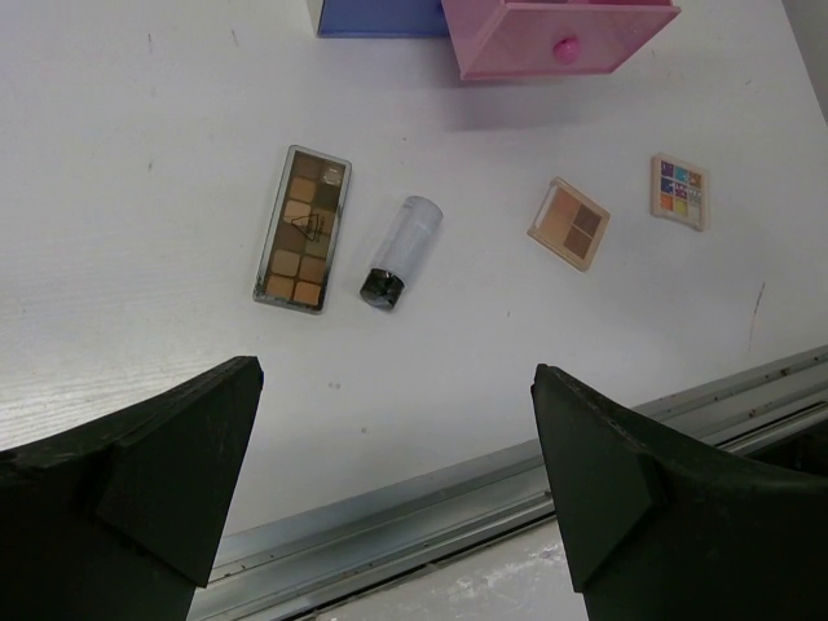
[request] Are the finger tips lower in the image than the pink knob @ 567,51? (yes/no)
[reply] Yes.
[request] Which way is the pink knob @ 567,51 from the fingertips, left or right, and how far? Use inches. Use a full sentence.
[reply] Relative to the jaws, the side-to-side position of the pink knob @ 567,51 is 4 in right.
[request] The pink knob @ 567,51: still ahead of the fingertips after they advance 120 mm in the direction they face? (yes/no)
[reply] Yes
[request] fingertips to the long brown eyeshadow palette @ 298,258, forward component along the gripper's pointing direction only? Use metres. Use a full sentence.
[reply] The approach depth from the fingertips to the long brown eyeshadow palette @ 298,258 is about 0.20 m.
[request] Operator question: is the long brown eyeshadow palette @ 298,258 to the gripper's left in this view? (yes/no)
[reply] Yes
